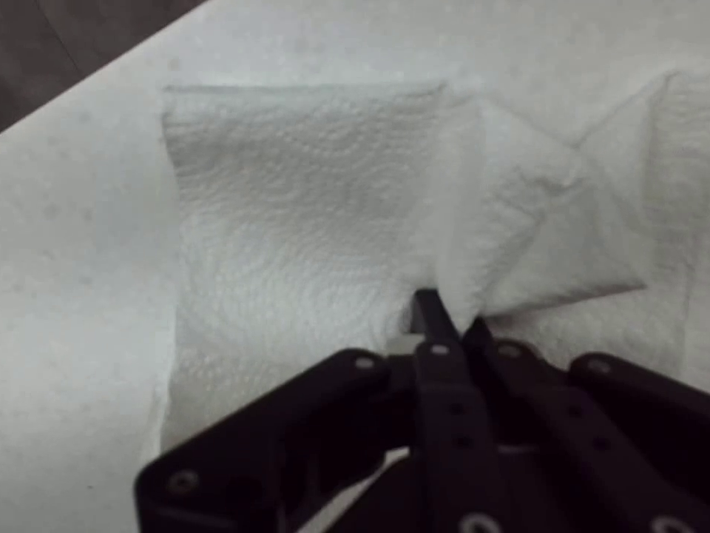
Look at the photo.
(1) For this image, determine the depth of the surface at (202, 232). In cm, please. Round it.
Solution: 17 cm
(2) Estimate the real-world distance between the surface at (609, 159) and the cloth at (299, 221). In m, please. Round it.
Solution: 0.09 m
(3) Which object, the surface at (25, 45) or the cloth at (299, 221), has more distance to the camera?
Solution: the surface at (25, 45)
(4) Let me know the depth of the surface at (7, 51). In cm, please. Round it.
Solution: 106 cm
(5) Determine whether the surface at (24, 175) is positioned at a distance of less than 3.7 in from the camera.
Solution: no
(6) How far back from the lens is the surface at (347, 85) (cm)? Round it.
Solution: 15 cm
